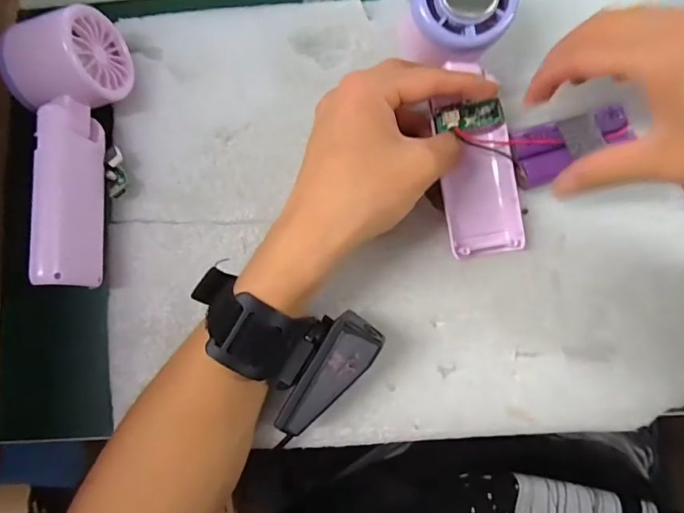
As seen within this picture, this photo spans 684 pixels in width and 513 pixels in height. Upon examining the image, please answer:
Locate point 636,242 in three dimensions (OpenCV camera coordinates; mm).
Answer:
(174, -8, 276)

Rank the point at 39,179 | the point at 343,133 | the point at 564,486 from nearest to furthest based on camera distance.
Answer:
the point at 343,133 < the point at 39,179 < the point at 564,486

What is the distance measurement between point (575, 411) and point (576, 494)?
9.7cm

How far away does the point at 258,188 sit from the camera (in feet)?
0.94

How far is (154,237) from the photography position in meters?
0.28

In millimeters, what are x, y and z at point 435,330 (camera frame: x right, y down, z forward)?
(56, 45, 276)

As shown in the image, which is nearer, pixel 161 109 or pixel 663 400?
pixel 663 400

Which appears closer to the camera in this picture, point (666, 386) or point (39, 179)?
point (39, 179)

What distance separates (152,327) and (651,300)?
30.0 cm

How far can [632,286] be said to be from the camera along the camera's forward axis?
0.902 feet

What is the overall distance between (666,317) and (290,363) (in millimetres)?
220

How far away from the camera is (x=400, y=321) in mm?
277

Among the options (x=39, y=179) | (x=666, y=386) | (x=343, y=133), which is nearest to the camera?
(x=343, y=133)

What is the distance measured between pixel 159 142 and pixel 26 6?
15.2 centimetres

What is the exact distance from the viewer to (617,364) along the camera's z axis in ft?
0.88

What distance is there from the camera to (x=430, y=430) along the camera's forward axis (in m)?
0.27

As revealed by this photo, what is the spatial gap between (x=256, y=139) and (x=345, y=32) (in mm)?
92

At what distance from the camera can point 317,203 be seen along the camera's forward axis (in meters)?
0.21

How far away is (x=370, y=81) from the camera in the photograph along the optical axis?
22.5 cm

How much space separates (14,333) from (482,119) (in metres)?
0.33

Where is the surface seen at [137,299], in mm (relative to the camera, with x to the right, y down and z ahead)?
(-129, 27, 279)

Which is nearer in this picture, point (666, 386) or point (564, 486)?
point (666, 386)

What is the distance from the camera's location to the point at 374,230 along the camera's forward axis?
0.22 meters
